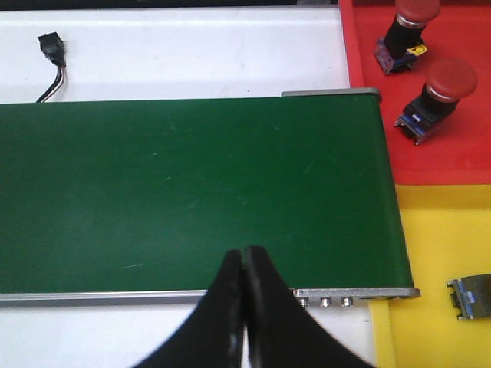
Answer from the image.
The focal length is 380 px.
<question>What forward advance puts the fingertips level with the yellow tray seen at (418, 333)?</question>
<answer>13.4 centimeters</answer>
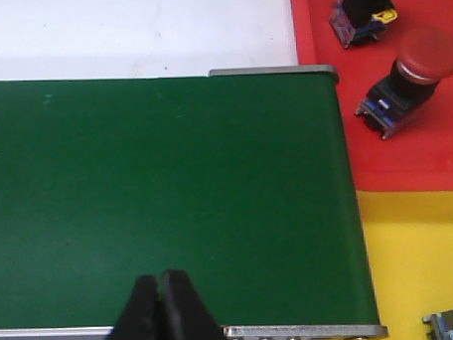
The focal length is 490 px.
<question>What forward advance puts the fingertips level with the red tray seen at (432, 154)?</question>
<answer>24.1 centimeters</answer>
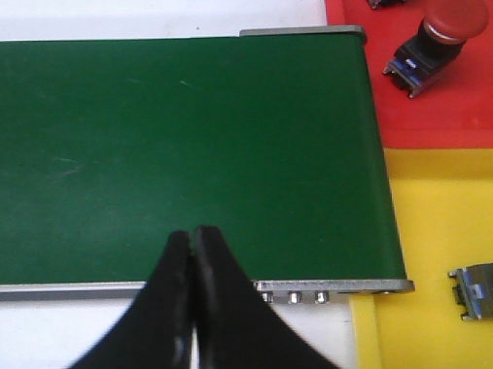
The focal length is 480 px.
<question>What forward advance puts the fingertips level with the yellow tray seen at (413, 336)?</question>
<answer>13.4 centimeters</answer>
